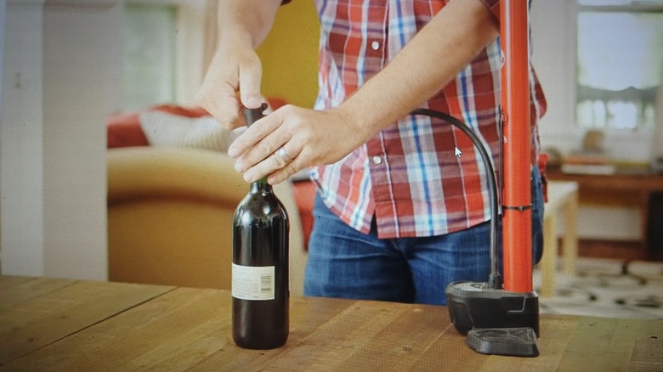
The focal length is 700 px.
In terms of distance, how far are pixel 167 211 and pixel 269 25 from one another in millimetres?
809

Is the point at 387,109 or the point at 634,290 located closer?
the point at 387,109

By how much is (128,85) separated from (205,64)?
640 mm

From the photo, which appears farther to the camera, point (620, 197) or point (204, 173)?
point (620, 197)

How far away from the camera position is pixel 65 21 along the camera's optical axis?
1473 millimetres

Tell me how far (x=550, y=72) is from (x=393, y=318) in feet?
5.43

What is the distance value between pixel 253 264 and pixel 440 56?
35 cm

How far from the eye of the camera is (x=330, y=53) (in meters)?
1.09

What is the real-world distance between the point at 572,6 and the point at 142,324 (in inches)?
67.8

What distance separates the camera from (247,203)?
77 centimetres

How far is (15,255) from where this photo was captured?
1.48m

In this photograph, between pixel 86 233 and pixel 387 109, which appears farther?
pixel 86 233

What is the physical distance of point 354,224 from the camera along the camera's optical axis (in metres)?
1.07

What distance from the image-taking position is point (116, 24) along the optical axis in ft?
5.57

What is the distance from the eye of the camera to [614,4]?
3.98ft

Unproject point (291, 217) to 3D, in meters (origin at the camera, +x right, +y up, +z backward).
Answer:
(-0.11, -0.08, -1.90)

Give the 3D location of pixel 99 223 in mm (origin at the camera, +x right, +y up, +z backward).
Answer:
(-553, -90, -1683)

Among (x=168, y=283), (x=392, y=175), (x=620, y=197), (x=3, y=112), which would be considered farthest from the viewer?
(x=620, y=197)

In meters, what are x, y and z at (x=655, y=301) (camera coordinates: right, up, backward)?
(1.49, -0.53, -3.24)

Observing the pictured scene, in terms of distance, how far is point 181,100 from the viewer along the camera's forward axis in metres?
1.78

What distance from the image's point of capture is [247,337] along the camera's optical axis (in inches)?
31.0

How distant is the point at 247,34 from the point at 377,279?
0.41 metres

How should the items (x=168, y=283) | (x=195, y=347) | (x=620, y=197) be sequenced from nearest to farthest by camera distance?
1. (x=195, y=347)
2. (x=168, y=283)
3. (x=620, y=197)
